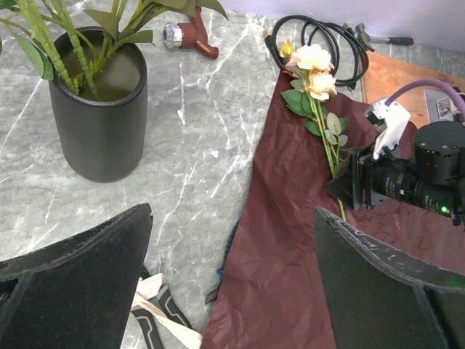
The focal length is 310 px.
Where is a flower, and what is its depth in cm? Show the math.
Position in the image: (309, 58)
Edge pixels: (290, 55), (330, 58)
Size in the image = sqrt((330 - 290)^2 + (58 - 55)^2) = 40 px
Actual size: about 6.6 cm
Distance from the camera = focal length * actual size / size in the image = 310 * 6.6 / 40 = 51.1 cm
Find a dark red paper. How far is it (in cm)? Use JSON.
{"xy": [271, 312], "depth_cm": 45.6}
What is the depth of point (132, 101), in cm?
25.0
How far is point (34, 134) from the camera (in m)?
0.403
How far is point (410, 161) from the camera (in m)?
0.429
